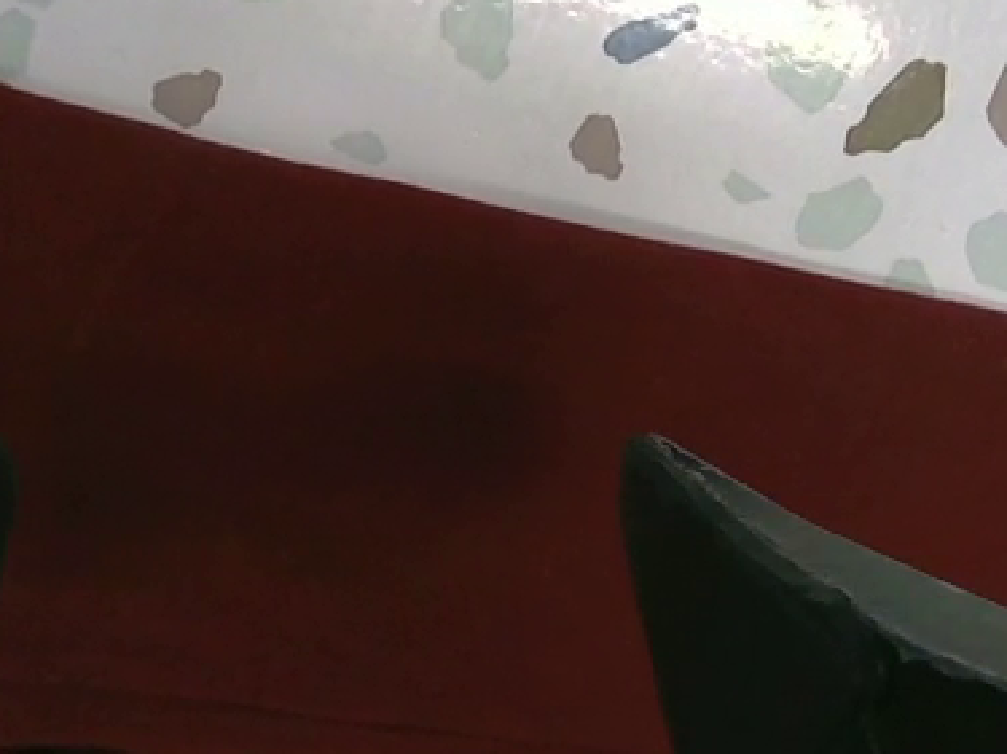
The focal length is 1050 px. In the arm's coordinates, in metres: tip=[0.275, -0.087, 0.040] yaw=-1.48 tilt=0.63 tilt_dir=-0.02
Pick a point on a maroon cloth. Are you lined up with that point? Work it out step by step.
Maroon cloth: pixel (318, 411)
Where the gripper would land if lowered straight down: (305, 396)
Offset right in the image ≈ 0.002 m
Offset up in the image ≈ -0.002 m
Image right, in the arm's axes = (cos(yaw), sin(yaw)) = (cos(-1.48), sin(-1.48)) = (0.091, -0.996)
Image up, in the arm's axes = (-sin(yaw), cos(yaw)) = (0.996, 0.091)
Move = offset right × image right + offset up × image up = 0.002 × (0.091, -0.996) + (-0.002) × (0.996, 0.091) = (-0.002, -0.002) m
New position = tip + move = (0.275, -0.087) + (-0.002, -0.002) = (0.273, -0.089) m
Length of the move = √((-0.002)² + (-0.002)²) = 0.003 m
Lined up (within 0.02 m)? 0.003 < 0.02, so yes
